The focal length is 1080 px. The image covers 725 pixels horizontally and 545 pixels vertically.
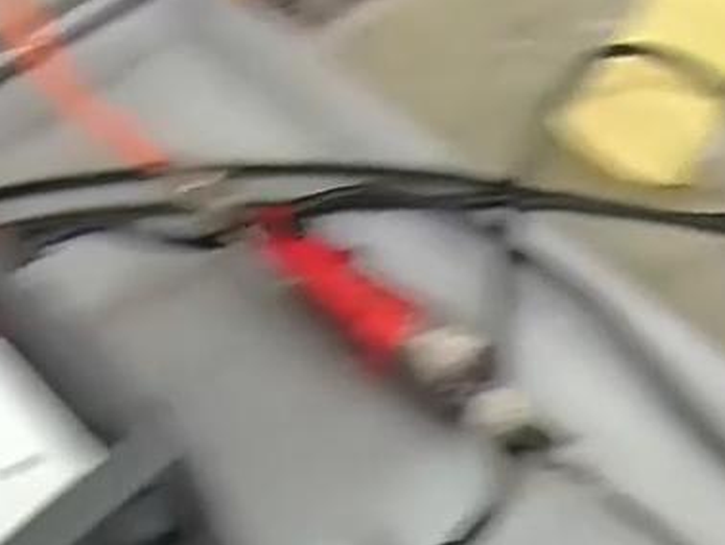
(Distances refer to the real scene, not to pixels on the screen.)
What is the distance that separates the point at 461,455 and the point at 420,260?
10.1 centimetres

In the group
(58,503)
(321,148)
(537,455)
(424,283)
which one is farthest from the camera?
(321,148)

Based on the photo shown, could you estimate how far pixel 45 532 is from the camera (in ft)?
0.993

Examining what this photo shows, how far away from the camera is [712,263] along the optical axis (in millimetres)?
581

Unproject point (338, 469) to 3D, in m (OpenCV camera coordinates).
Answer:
(-0.010, 0.085, 0.465)

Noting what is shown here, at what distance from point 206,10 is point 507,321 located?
31.8 centimetres

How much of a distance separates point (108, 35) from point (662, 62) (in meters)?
0.358

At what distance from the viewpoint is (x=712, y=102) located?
27.20 inches

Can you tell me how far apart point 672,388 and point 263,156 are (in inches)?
9.40

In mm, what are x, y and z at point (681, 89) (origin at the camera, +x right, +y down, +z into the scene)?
(208, -119, 699)

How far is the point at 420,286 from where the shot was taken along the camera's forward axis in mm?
517

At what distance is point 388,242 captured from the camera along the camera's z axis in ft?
1.736

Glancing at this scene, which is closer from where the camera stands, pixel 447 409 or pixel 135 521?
pixel 135 521

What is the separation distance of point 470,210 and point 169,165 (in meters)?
0.156

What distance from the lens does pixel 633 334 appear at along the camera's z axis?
512 mm

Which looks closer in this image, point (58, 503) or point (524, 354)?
point (58, 503)

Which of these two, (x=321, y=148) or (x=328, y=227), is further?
(x=321, y=148)

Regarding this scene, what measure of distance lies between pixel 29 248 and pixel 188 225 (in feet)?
0.276

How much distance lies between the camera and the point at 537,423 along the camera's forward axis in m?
0.463

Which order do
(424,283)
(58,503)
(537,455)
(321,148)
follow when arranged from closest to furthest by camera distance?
1. (58,503)
2. (537,455)
3. (424,283)
4. (321,148)

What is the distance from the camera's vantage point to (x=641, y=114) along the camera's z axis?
0.690 metres

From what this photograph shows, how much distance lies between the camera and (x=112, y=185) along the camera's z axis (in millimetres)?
531

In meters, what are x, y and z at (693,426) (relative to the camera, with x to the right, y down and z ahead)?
(0.148, 0.069, 0.481)
